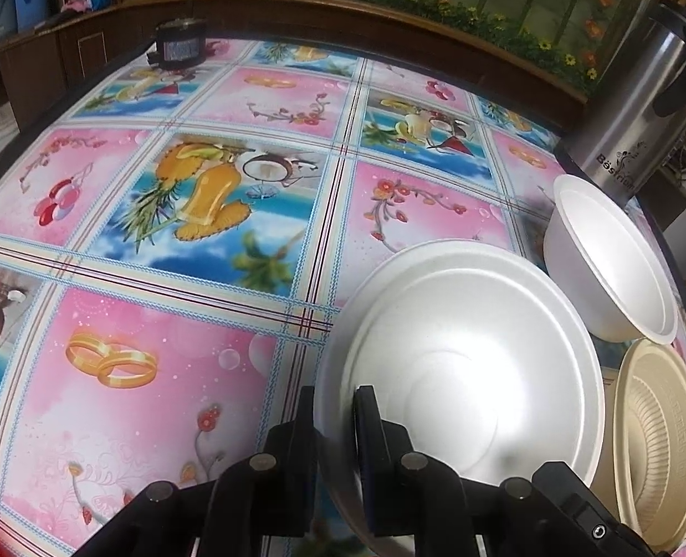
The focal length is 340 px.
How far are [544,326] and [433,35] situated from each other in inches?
41.25

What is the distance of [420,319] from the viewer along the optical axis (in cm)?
13.9

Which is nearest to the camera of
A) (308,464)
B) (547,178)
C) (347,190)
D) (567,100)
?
(308,464)

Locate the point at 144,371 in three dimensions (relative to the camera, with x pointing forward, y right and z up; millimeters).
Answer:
(131, -89, -40)

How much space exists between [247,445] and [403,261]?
0.097m

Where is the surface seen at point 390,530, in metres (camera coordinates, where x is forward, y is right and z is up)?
(0.060, 0.011, -0.056)

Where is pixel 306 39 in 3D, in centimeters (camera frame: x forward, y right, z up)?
(38.8, -4.8, 33.5)

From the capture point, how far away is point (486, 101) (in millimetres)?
397

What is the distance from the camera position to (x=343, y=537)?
0.110m

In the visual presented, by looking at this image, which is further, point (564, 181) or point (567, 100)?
point (567, 100)

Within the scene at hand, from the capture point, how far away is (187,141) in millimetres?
224

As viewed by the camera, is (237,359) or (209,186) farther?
(209,186)

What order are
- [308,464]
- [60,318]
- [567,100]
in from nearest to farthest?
1. [308,464]
2. [60,318]
3. [567,100]

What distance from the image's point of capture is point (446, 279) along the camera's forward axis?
13.7 centimetres

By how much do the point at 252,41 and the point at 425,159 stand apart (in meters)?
0.305

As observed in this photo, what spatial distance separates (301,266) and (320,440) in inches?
4.08

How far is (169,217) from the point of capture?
181mm

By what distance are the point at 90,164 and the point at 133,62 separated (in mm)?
234

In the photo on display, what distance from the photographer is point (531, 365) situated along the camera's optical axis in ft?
0.465

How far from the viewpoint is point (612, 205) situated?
22.8 cm

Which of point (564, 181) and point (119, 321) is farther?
point (564, 181)

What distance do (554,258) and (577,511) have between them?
0.167 m

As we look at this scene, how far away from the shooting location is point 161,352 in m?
0.138
